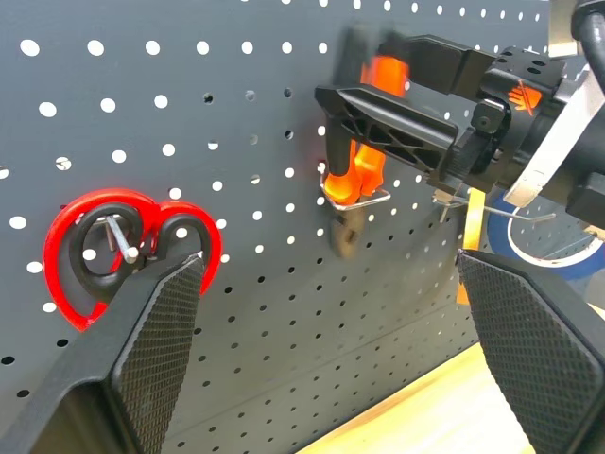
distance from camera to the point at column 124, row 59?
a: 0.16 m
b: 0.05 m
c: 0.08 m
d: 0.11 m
a
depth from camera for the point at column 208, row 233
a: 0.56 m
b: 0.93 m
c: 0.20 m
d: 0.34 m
c
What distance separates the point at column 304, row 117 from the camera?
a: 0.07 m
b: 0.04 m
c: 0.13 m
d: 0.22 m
d
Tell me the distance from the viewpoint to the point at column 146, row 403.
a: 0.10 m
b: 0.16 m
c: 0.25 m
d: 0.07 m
d
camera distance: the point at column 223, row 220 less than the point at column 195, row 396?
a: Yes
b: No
a
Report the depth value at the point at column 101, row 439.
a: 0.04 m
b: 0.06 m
b
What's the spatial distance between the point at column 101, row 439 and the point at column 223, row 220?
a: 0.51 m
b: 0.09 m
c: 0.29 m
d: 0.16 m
d
